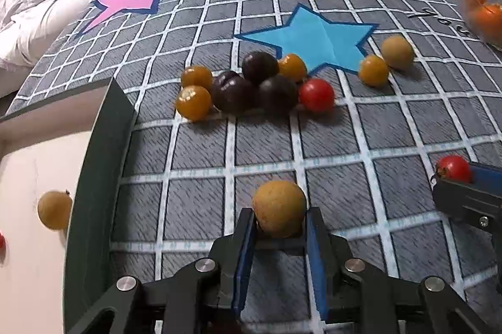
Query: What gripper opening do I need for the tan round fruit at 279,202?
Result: 0.9 inches.
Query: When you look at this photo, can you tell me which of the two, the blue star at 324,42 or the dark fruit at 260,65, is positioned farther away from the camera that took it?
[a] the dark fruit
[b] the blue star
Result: b
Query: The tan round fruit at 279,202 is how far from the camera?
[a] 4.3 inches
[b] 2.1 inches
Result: a
